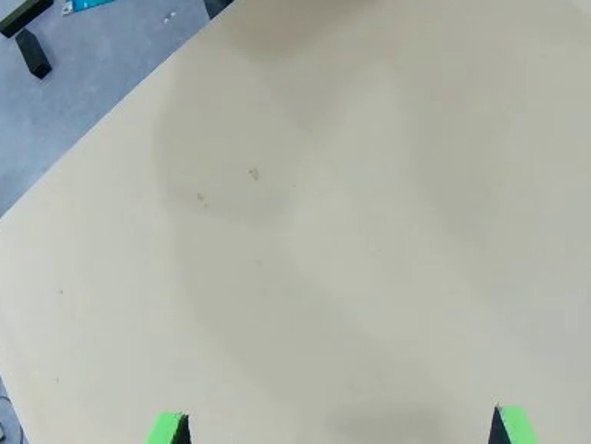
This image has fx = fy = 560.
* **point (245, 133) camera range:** 53.1 cm
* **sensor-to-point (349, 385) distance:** 44.1 cm
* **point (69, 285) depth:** 55.7 cm
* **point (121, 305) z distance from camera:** 52.9 cm
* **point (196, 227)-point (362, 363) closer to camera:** point (362, 363)
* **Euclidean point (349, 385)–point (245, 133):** 25.5 cm
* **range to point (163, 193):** 54.5 cm
